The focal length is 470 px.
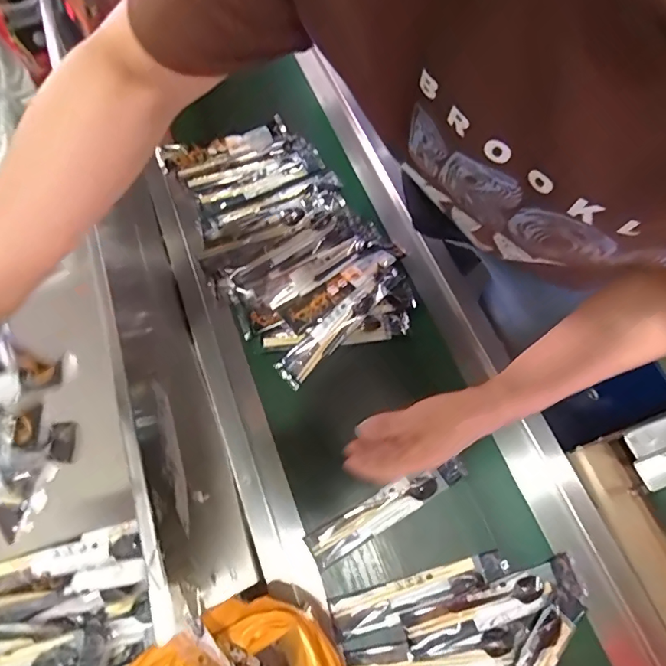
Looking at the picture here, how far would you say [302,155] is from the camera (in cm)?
87.6

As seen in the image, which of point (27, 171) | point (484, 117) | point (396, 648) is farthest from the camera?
point (396, 648)

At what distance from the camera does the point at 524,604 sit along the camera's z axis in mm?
586

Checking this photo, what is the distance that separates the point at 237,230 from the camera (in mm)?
821

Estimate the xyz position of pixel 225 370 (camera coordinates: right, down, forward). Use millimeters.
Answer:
(-172, 59, 746)

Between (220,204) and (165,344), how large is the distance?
27.9 centimetres

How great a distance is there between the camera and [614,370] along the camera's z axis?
38.8 centimetres

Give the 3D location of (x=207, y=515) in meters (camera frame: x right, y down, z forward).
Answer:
(-0.174, 0.253, 0.648)

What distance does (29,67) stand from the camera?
71.7 cm

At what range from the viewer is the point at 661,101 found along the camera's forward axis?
20.3 cm

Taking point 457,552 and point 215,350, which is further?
point 215,350

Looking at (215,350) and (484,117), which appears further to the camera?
(215,350)

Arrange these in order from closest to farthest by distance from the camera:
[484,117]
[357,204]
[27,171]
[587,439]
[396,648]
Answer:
[484,117] < [27,171] < [396,648] < [587,439] < [357,204]

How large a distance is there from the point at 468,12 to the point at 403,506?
1.857 ft

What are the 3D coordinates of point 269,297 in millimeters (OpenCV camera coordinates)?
(-102, -57, 743)

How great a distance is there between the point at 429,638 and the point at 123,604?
1.191ft

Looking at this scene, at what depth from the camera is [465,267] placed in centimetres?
93.4

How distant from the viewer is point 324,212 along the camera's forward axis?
2.645 feet

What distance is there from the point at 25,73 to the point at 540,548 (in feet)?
3.32

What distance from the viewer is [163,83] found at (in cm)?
34.5

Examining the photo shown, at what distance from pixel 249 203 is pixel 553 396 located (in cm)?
63.6

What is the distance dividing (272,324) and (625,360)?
1.617ft

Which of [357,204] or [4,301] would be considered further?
[357,204]
